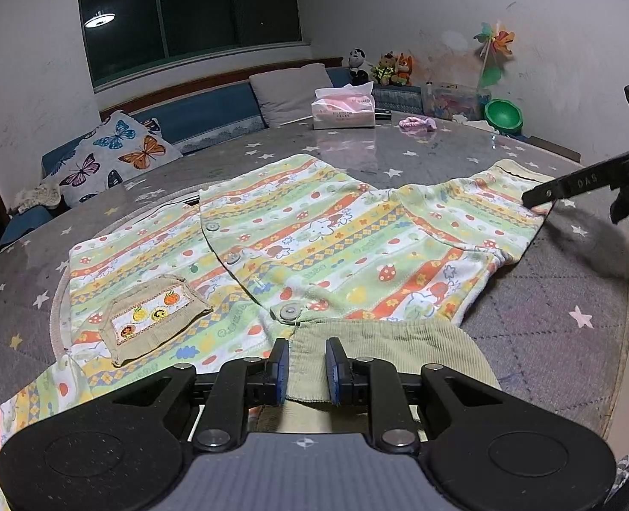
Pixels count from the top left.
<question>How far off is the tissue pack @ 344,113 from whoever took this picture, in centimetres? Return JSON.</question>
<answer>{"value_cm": 55.9}</answer>
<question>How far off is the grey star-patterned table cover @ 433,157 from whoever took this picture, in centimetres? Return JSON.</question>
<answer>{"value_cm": 42.2}</answer>
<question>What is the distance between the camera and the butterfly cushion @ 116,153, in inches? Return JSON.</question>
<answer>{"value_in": 49.0}</answer>
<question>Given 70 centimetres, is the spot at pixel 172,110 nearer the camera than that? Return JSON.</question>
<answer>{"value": false}</answer>
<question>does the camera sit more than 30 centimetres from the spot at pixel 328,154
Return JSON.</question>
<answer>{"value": true}</answer>
